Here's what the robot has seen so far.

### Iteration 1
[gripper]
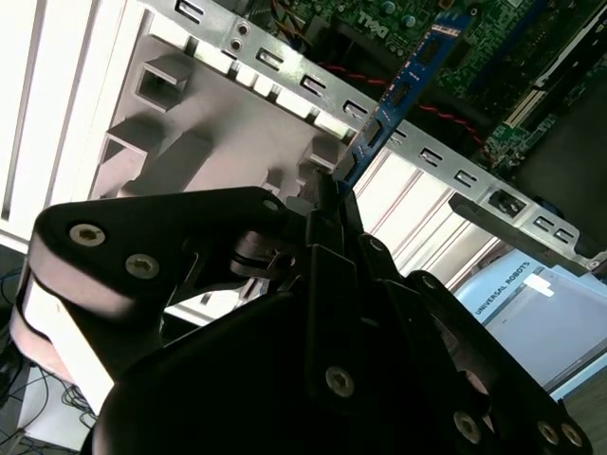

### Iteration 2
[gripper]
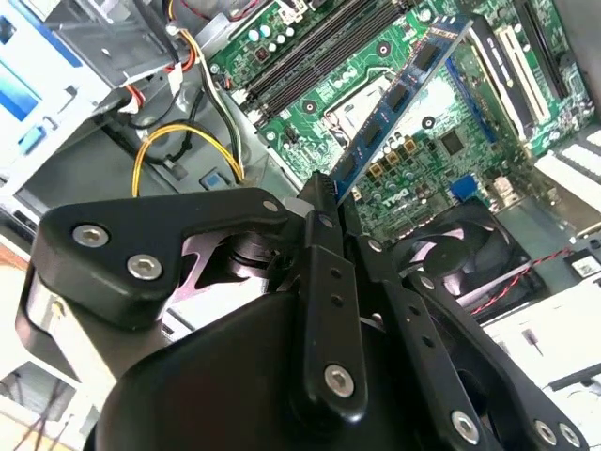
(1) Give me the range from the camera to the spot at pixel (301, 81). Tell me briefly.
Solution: Its depth is about 12.2 inches.
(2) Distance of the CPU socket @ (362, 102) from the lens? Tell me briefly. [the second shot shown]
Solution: Close to 12.4 inches.
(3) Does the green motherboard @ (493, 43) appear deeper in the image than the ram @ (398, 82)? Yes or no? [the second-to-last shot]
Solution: Yes.
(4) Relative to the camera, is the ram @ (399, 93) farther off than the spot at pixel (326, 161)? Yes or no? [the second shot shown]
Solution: No.
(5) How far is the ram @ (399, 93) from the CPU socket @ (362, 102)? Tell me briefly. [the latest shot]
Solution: roughly 6.6 inches
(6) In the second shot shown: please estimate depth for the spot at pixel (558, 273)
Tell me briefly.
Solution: Roughly 9.2 inches from the viewpoint.
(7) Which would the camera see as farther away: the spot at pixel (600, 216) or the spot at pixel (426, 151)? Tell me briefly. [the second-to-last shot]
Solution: The spot at pixel (600, 216) sits farther back.
